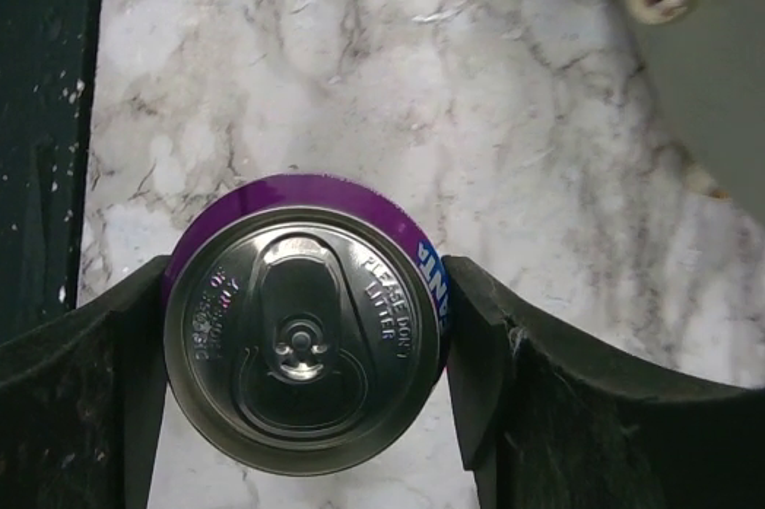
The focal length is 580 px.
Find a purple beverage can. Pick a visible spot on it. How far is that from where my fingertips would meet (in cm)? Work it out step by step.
Where the fingertips would meet: at (310, 265), depth: about 14.9 cm
Purple beverage can: at (307, 286), depth: about 11.4 cm
Forward = object depth - fingertip depth = 11.4 - 14.9 = -3.5 cm
Right of the fingertips: about 0.1 cm
Down from the fingertips: about 0.0 cm
Straight-line distance = sqrt(forward^2 + right^2 + down^2) = sqrt((-3.5)^2 + 0.1^2 + 0.0^2) = 3.5 cm
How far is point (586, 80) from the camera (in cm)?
25.6
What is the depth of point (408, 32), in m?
0.252
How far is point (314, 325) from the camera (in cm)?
11.4
